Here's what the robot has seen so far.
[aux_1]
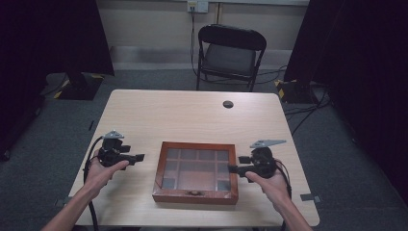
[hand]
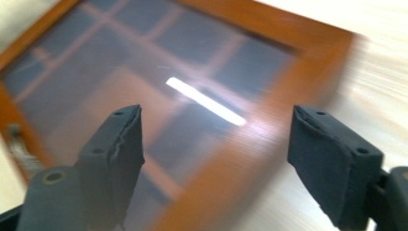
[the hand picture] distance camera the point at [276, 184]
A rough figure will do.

Roughly 186 mm

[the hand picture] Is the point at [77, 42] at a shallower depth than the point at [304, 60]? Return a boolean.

False

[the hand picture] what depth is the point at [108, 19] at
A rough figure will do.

Roughly 279 mm

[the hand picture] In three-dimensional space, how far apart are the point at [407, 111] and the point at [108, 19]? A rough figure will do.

Roughly 276 mm

